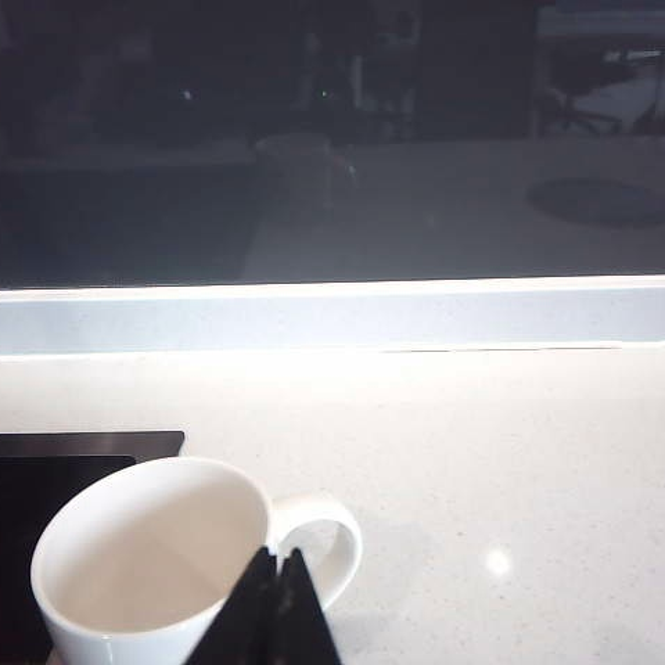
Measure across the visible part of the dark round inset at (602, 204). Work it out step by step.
Actual span ≈ 3.5 cm
Edge pixels: (600, 224), (605, 179)
Span in the image = √((605 - 600)² + (224 - 179)²) = 45 px
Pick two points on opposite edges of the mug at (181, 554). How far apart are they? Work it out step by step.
Actual span ≈ 11.2 cm
Edge pixels: (41, 610), (330, 496)
Span in the image = √((330 - 41)² + (610 - 496)²) = 311 px
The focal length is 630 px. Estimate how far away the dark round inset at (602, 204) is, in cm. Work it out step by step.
Depth = focal length · actual span / span in the image = 630 · 3.5 / 45 = 49.0 cm
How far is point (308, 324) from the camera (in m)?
0.511
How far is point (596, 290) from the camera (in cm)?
49.1
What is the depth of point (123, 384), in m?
0.488
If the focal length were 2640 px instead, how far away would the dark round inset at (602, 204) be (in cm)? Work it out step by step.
Depth = focal length · actual span / span in the image = 2640 · 3.5 / 45 = 205.3 cm
